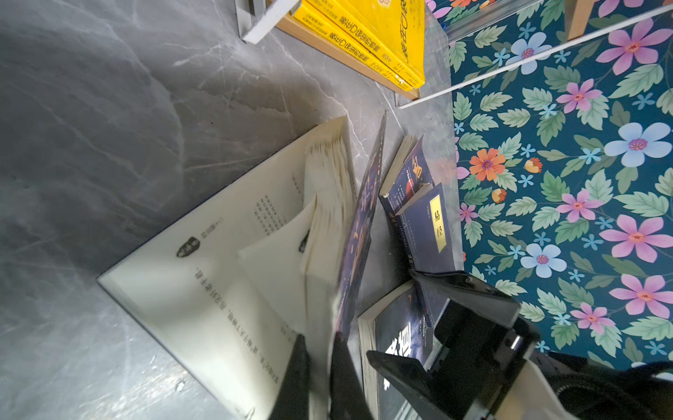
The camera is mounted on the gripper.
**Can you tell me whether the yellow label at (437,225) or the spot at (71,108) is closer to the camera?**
the spot at (71,108)

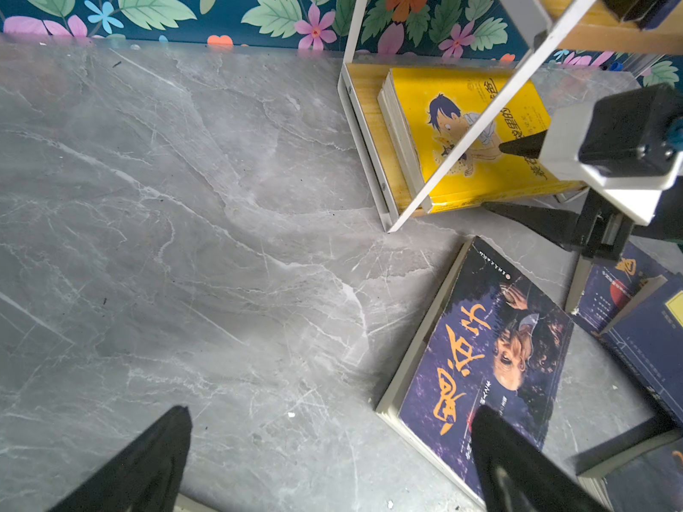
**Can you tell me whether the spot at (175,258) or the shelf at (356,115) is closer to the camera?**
the spot at (175,258)

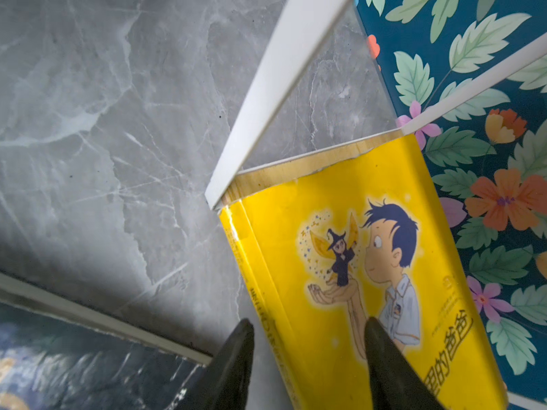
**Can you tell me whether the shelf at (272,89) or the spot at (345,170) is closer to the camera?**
the shelf at (272,89)

